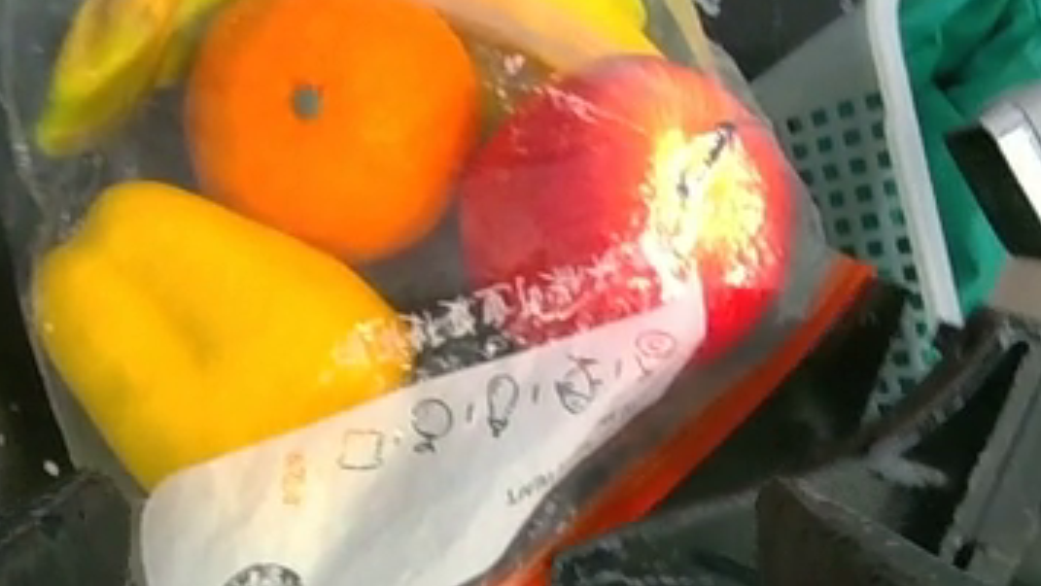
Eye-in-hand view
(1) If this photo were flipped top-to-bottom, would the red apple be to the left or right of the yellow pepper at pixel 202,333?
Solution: right
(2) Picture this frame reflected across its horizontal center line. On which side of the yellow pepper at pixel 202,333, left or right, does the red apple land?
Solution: right
